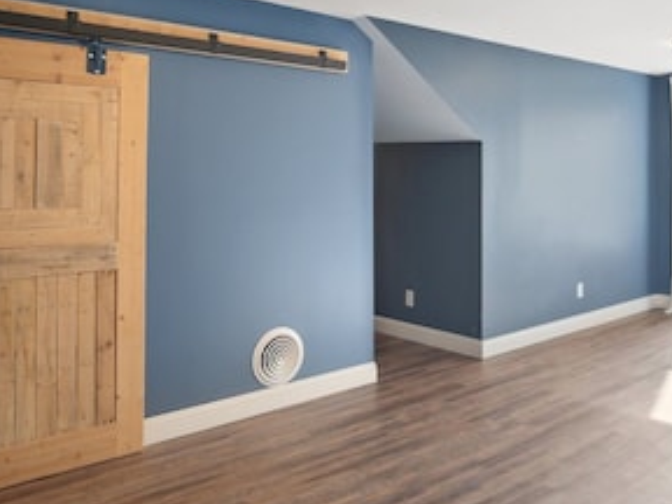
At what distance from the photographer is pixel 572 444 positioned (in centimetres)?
367

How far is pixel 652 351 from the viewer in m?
5.34

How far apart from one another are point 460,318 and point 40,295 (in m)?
3.04

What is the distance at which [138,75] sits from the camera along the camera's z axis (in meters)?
3.78

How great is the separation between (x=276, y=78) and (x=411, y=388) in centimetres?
216

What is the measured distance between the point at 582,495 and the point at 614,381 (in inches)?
68.9

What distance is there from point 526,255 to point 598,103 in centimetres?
171

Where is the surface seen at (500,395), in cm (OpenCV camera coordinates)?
(105, 91, 452)

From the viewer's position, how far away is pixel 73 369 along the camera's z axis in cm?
378

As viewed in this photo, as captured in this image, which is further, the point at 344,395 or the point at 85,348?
the point at 344,395

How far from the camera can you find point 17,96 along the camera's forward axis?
3.51m

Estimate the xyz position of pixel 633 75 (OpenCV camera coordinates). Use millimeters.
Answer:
(2935, -1734, 6522)

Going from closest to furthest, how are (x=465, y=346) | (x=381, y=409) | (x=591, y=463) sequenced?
1. (x=591, y=463)
2. (x=381, y=409)
3. (x=465, y=346)

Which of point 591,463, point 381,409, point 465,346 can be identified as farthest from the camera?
point 465,346

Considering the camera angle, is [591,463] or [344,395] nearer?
[591,463]

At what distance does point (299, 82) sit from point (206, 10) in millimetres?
676

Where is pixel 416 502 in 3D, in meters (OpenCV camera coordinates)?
(0.37, 1.06, 3.18)

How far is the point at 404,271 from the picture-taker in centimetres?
615

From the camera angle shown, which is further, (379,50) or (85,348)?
(379,50)

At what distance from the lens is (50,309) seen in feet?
12.1

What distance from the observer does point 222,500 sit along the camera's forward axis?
336 centimetres

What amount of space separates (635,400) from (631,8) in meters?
2.41

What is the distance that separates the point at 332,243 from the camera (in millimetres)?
4612
